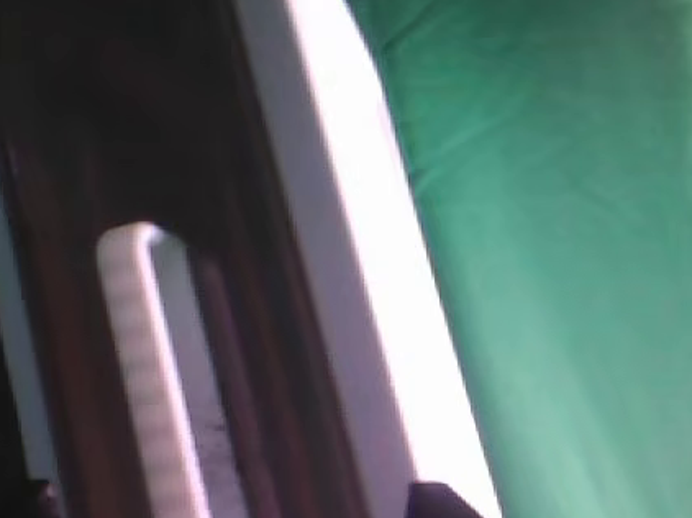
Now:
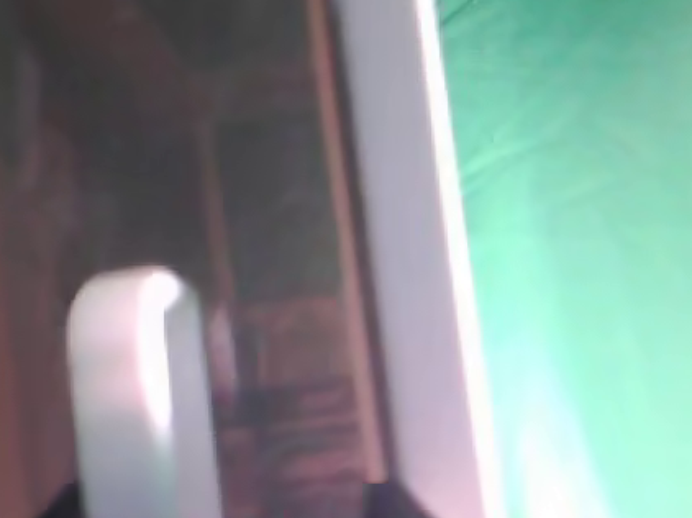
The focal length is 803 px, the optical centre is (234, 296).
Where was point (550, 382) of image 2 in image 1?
[533, 321]
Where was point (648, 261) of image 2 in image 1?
[610, 209]
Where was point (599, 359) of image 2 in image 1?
[574, 298]
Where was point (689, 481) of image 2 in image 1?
[662, 393]
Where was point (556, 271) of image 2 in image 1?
[531, 226]
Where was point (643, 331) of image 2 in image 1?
[611, 270]
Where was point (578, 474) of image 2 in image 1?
[564, 396]
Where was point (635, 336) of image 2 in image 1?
[604, 275]
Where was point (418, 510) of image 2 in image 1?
on the gripper
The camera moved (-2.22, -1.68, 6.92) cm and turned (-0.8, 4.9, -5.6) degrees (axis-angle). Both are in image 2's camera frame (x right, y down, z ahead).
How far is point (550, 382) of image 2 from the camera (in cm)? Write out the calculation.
In image 1: (533, 321)
Lens distortion: small
Without the rotation = (533, 321) rotated by (0.8, -4.9, 5.6) degrees = (454, 334)
Disparity in x = 454 - 550 = -96 px
Pixels from centre = 454 - 234 = 220 px
Depth = (focal length * move right - pixels from centre * move ahead) / disparity = (803 * (-2.22) - 220 * 6.92) / (-96) = (-1782.66 - 1522.4) / (-96) = -3305.06 / (-96) = 34.4 cm
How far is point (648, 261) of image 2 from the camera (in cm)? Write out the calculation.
In image 1: (610, 209)
Lens distortion: small
Without the rotation = (610, 209) rotated by (0.8, -4.9, 5.6) degrees = (537, 234)
Disparity in x = 537 - 648 = -111 px
Pixels from centre = 537 - 234 = 303 px
Depth = (focal length * move right - pixels from centre * move ahead) / disparity = (803 * (-2.22) - 303 * 6.92) / (-111) = (-1782.66 - 2096.76) / (-111) = -3879.42 / (-111) = 34.9 cm
